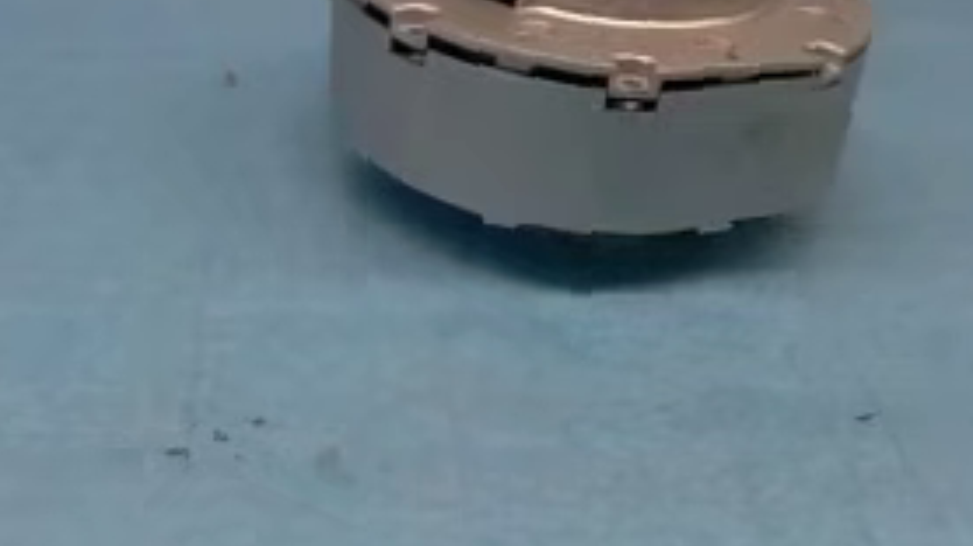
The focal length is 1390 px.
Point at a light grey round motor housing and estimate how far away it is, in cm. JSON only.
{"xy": [565, 57], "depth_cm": 21.0}
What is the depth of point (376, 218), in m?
0.24
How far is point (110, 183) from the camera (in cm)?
23.9
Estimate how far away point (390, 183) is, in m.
0.25
